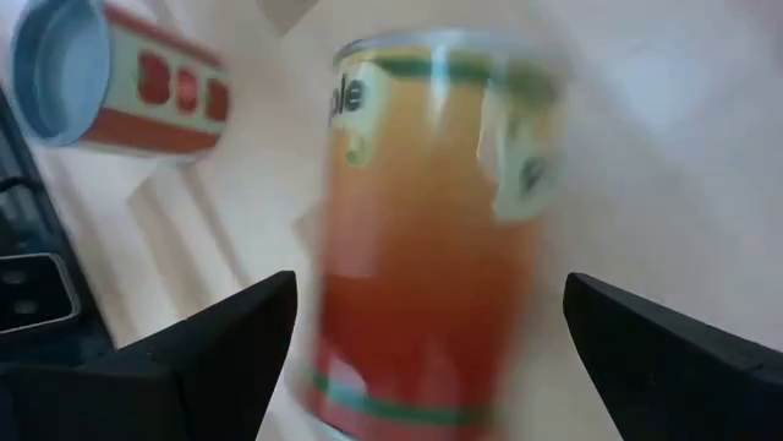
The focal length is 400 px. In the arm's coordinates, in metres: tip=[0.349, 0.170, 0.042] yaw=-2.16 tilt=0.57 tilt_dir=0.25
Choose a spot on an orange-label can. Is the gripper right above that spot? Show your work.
Orange-label can: at (447, 96)
Where the gripper would land: (439, 291)
Gap right in the image ≈ 0.012 m
Gap up in the image ≈ 0.044 m
Image right, in the arm's axes = (cos(yaw), sin(yaw)) = (cos(-2.16), sin(-2.16)) = (-0.556, -0.831)
Image up, in the arm's axes = (-sin(yaw), cos(yaw)) = (0.831, -0.556)
Move = gap right × image right + gap up × image up = 0.012 × (-0.556, -0.831) + 0.044 × (0.831, -0.556) = (0.030, -0.034) m
Goal = tip + move = (0.349, 0.170) + (0.030, -0.034) = (0.379, 0.136) m
Length of the move = √(0.030² + (-0.034)²) = 0.045 m
Lined up (within 0.02 m)? 0.045 ≥ 0.02, so no
